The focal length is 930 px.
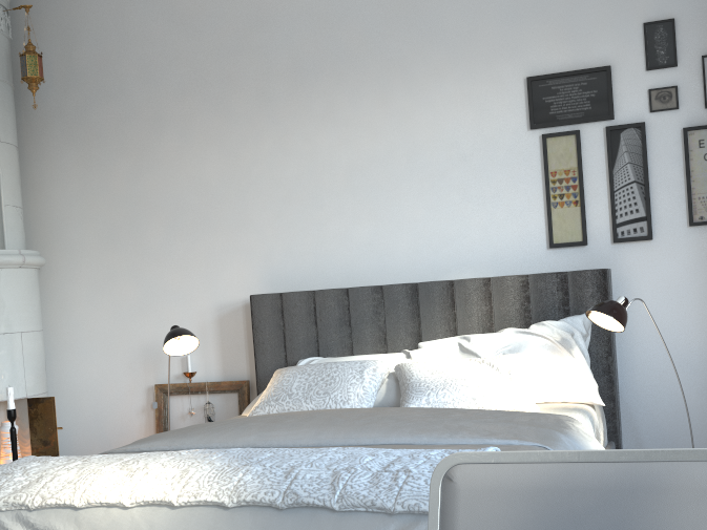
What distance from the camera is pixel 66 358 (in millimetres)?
5034

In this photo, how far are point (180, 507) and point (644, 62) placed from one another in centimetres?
277

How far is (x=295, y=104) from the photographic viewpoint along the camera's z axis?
454 cm

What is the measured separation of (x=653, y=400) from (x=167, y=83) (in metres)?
2.82

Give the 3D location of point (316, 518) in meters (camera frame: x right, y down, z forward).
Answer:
(-0.08, 0.58, 2.11)

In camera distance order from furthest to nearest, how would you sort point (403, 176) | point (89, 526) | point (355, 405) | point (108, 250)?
point (108, 250) → point (403, 176) → point (355, 405) → point (89, 526)

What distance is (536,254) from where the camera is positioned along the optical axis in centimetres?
411

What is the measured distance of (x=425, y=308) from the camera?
413cm

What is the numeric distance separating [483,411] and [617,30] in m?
1.88

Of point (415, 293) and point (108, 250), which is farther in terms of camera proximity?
point (108, 250)

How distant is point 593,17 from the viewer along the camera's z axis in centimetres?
403

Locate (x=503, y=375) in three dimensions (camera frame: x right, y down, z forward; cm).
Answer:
(57, 42, 348)

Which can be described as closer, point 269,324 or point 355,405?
point 355,405

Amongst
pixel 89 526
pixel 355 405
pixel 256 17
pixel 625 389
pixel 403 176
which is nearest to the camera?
pixel 89 526

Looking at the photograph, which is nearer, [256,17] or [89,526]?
[89,526]

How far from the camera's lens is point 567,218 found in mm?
4047

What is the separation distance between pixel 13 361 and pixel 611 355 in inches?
110

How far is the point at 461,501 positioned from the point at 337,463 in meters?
1.15

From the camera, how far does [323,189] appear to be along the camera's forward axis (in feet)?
14.7

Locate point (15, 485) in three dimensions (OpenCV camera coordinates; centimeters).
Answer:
(-89, 58, 250)

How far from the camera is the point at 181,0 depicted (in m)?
4.78

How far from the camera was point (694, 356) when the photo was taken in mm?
3852

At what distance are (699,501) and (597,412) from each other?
261 centimetres
